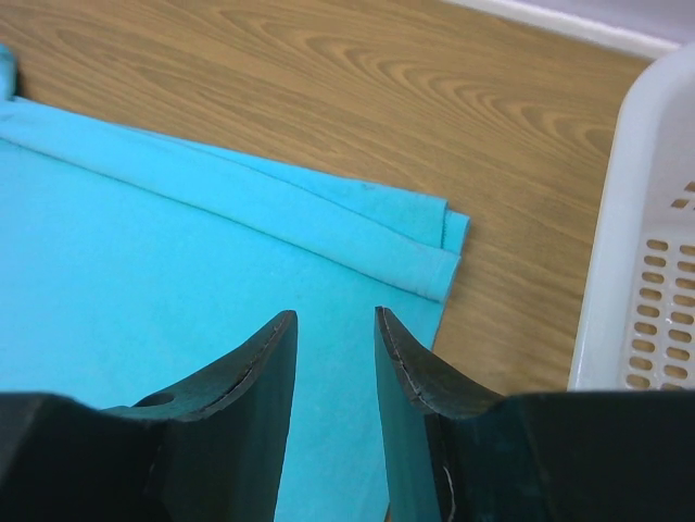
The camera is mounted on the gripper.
Input: Is it more than 7 inches from the camera to pixel (472,331)?
Output: yes
Input: Let me know the depth of pixel (40,351). Use inches.
Output: 12.6 inches
Input: Along the viewing direction, how far away is pixel (350,407)? Use inches.
Output: 10.2 inches
